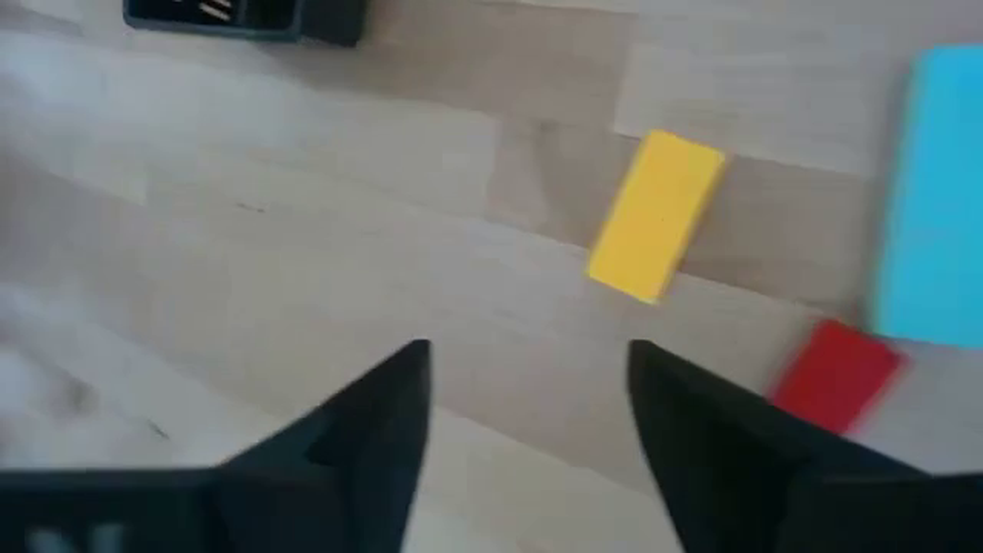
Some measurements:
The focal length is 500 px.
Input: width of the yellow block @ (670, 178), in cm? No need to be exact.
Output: Around 3 centimetres across.
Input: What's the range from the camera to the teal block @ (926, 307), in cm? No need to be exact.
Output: 15 centimetres from the camera.
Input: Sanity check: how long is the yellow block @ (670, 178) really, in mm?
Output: It comes to about 58 millimetres.
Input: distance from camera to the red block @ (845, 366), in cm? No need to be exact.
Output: Its depth is about 16 centimetres.
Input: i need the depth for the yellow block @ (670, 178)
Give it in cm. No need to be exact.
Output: Roughly 18 centimetres.
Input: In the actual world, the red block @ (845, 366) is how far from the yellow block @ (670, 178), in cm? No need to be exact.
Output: The distance is about 8 centimetres.
